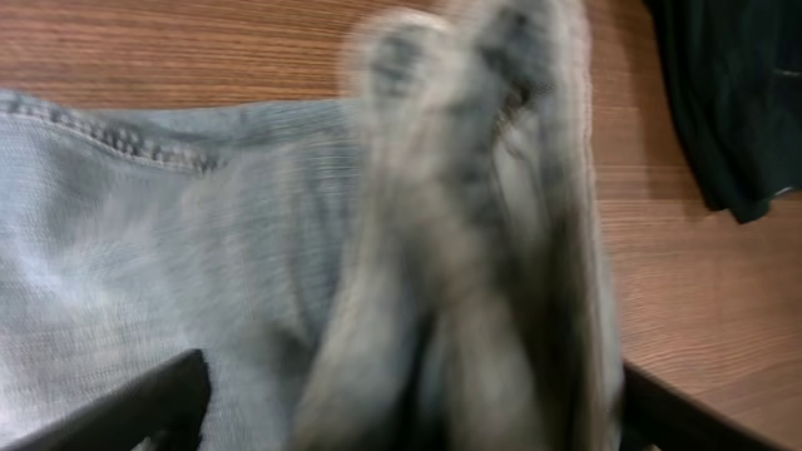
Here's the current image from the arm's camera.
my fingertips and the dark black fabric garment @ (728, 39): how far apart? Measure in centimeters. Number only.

32.2

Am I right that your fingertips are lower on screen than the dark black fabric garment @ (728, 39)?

yes

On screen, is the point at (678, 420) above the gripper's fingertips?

no

